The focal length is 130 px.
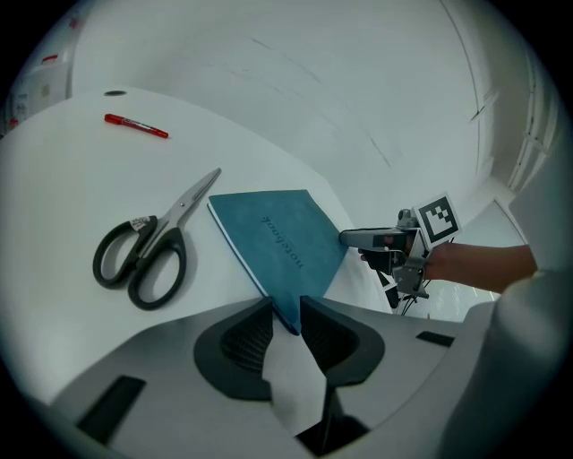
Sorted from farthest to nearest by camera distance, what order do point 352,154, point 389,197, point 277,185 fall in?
point 389,197, point 352,154, point 277,185

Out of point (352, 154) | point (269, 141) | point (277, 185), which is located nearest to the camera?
point (277, 185)

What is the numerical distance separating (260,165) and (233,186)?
0.118 m

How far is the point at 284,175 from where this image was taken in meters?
0.294

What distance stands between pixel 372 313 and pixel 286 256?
0.103 m

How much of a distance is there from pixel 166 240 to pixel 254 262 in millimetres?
74

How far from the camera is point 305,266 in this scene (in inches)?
6.12

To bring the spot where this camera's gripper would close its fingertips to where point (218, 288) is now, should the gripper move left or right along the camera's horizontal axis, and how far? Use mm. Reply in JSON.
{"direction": "left", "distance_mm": 57}

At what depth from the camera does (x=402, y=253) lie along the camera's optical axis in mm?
179

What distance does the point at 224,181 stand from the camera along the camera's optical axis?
6.29 inches

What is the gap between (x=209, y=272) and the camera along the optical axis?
3.59 inches

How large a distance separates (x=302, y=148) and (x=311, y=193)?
1.443ft

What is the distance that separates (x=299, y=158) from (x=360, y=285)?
65.4cm

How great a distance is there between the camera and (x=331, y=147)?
2.063ft

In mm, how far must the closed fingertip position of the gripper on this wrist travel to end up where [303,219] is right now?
128

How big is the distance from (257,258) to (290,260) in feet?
0.137

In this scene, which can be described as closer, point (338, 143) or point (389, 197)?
point (338, 143)

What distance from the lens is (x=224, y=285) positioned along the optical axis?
9.2cm

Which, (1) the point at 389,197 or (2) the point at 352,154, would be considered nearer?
(2) the point at 352,154

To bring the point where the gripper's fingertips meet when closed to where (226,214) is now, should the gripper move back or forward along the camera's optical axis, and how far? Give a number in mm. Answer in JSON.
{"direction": "forward", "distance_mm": 22}

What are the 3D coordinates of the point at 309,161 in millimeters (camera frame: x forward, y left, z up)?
(679, -128, 371)

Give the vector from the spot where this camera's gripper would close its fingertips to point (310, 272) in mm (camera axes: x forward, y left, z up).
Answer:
(44, -21, 4)

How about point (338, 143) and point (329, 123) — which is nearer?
point (329, 123)

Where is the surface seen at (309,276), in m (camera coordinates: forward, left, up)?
(0.149, -0.027, -0.053)

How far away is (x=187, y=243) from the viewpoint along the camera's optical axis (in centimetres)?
9.2

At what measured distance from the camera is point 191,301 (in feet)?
0.236

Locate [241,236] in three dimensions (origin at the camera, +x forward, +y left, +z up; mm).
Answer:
(128, 43, -6)
